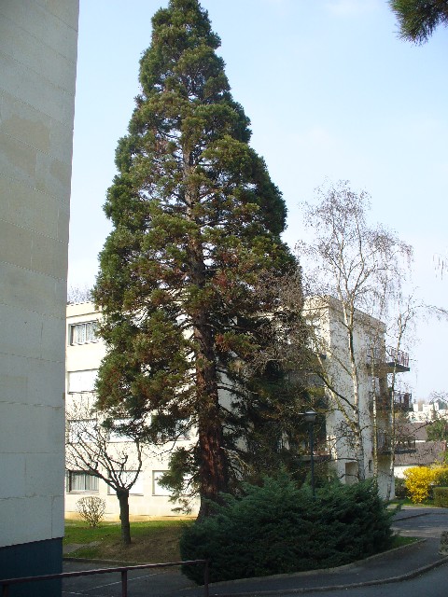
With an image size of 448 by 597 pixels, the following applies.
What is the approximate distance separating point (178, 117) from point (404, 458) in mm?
40285

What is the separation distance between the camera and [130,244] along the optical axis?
70.8 feet

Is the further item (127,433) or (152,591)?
(127,433)

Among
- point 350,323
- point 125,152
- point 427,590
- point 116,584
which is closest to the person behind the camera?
point 116,584

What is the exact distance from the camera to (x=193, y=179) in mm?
21422

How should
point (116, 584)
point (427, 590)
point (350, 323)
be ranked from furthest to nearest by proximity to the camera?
point (350, 323) > point (427, 590) > point (116, 584)

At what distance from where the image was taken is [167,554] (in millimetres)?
20359

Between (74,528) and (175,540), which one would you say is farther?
(74,528)

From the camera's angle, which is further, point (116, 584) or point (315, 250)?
point (315, 250)

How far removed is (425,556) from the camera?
672 inches

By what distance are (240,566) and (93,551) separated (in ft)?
29.7

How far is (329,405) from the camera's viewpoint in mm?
21844

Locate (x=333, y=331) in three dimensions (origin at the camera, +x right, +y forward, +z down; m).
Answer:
(3.41, 20.77, 1.03)

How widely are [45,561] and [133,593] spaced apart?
2043 millimetres

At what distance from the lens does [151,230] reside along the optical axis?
20703 millimetres

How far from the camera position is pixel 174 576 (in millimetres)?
17281

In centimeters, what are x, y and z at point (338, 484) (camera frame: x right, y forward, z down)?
(287, 1680, 468)

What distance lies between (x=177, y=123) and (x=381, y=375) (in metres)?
11.1

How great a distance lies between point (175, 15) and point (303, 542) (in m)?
18.7

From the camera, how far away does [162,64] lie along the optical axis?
952 inches

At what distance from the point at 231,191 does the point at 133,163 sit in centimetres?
371

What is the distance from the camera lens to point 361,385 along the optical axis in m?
27.7

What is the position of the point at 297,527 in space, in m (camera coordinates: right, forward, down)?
(1.64, 14.98, 5.14)
